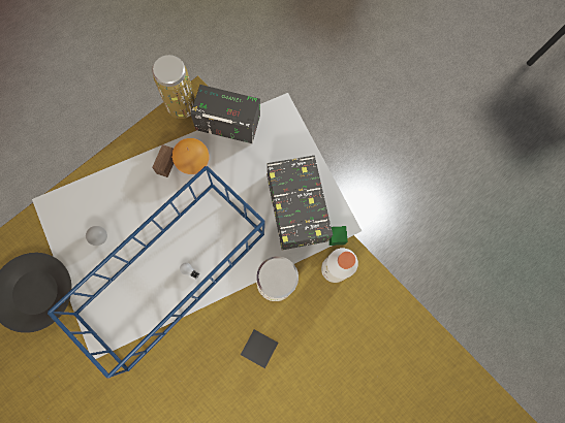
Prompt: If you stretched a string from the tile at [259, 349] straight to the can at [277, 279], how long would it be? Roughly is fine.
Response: 17cm

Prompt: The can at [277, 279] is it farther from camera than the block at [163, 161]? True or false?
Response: False

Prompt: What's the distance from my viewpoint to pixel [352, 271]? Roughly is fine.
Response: 77cm

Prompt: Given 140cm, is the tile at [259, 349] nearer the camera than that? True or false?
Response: True

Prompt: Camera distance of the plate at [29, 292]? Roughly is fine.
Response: 82cm

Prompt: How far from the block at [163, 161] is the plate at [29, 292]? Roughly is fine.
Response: 36cm

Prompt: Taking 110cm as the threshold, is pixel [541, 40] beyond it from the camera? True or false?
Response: True

